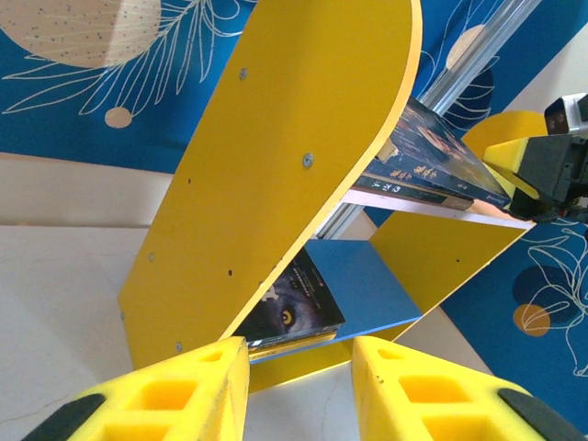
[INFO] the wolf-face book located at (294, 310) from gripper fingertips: 38.0 cm
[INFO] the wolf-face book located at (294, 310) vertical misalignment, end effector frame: down: 23.5 cm
